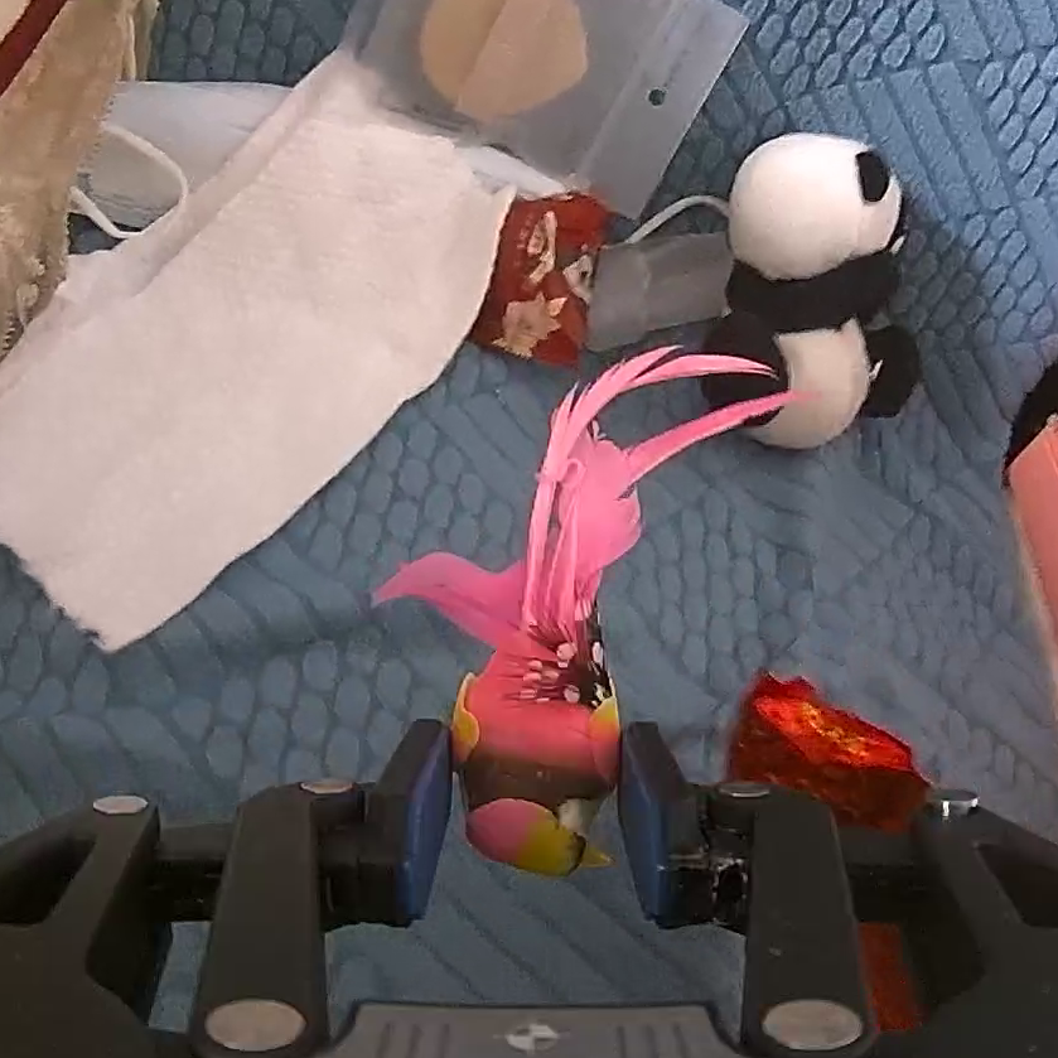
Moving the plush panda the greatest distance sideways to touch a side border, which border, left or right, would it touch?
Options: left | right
left
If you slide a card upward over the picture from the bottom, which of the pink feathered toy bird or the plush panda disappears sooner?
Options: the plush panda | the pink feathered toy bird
the pink feathered toy bird
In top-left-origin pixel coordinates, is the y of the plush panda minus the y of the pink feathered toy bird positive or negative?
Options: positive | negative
negative
